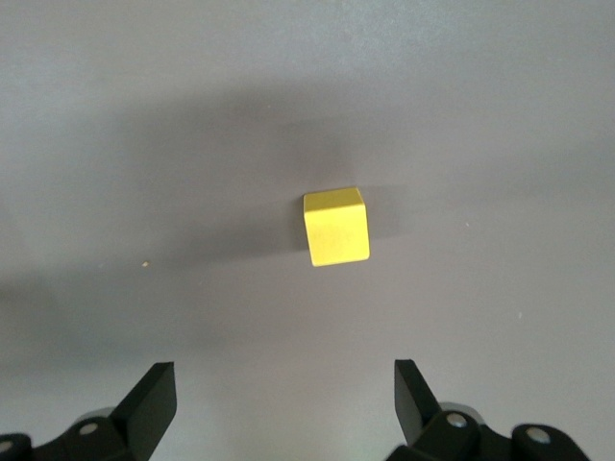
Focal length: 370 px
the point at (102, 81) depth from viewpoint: 30 centimeters.
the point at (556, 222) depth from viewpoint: 35 centimeters.
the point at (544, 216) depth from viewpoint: 35 centimeters.
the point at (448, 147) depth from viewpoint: 32 centimeters.
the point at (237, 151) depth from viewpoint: 32 centimeters.
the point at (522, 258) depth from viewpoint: 37 centimeters.
